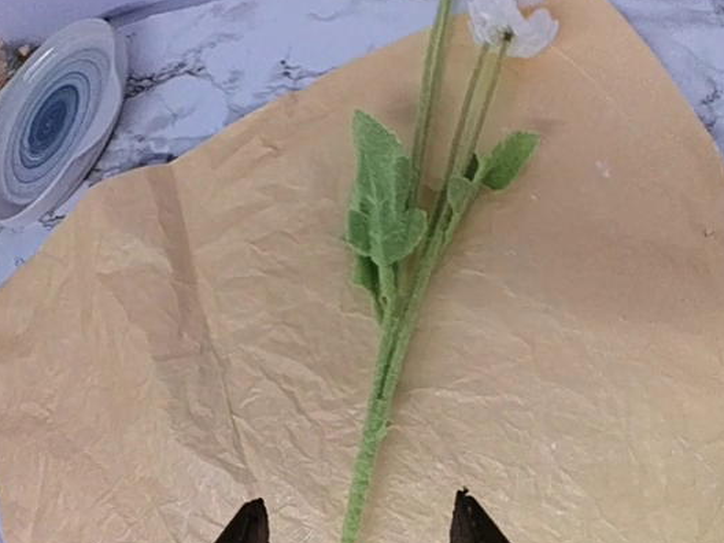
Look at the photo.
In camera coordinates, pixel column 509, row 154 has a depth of 196 millimeters.
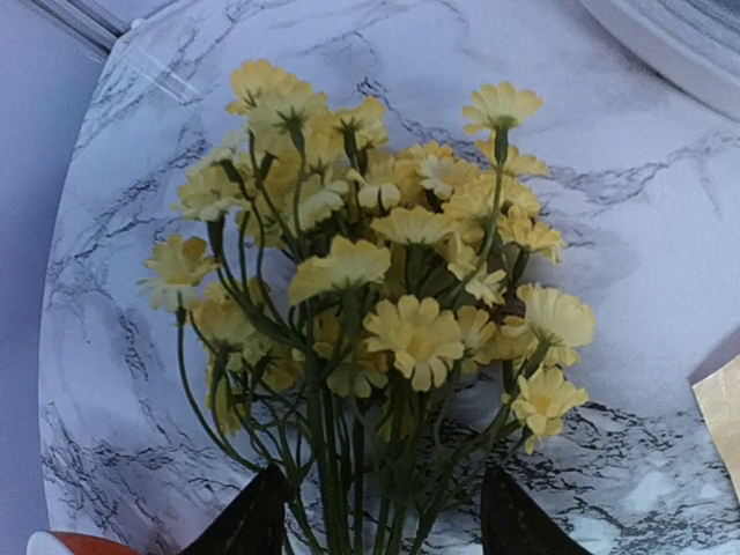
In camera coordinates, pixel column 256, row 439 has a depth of 123 millimeters.
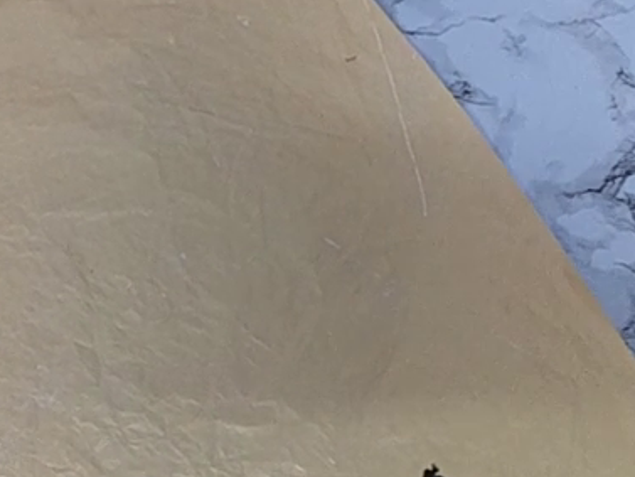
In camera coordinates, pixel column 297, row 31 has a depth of 265 millimeters.
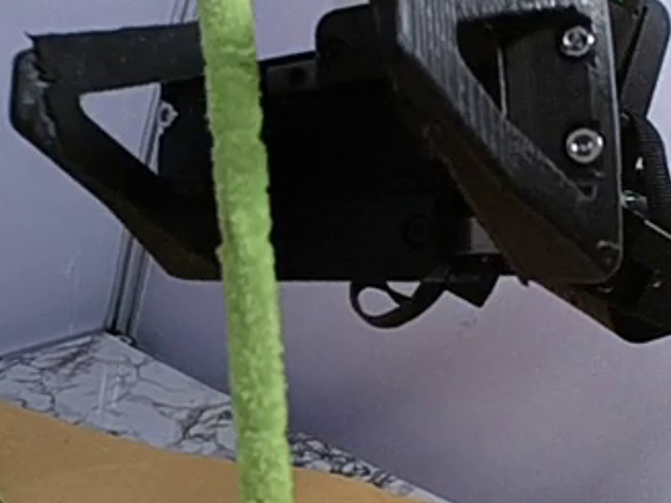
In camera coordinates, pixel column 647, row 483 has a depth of 684 millimeters.
